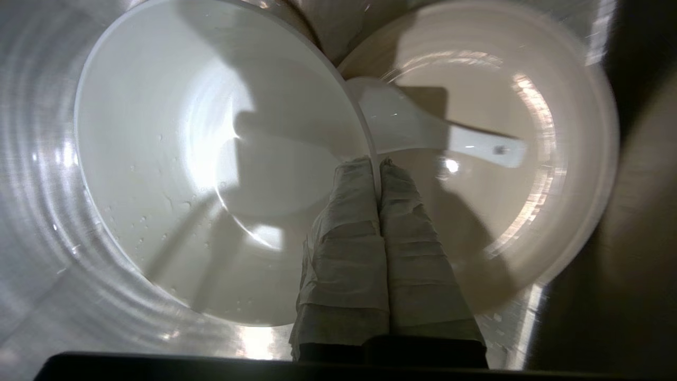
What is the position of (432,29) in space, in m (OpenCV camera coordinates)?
(0.056, -0.100, 0.209)

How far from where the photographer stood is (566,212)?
23.4cm

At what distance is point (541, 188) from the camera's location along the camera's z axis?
24.1cm

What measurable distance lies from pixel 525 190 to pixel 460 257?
6.8cm

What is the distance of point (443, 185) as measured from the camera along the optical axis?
24.4cm

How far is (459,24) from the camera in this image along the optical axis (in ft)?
0.681

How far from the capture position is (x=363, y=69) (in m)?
0.214

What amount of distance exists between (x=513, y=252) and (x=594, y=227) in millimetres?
54

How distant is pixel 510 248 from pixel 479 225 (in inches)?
1.21

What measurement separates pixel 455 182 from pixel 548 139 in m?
0.068

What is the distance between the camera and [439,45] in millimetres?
214

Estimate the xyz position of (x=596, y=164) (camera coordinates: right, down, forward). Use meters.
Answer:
(0.167, -0.018, 0.221)

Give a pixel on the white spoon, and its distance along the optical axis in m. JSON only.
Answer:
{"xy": [423, 129], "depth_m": 0.222}

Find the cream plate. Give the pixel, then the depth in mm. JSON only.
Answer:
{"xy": [529, 159], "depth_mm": 241}

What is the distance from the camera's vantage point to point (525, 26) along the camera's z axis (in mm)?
207

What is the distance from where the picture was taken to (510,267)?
25.6cm

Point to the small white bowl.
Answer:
[212,159]
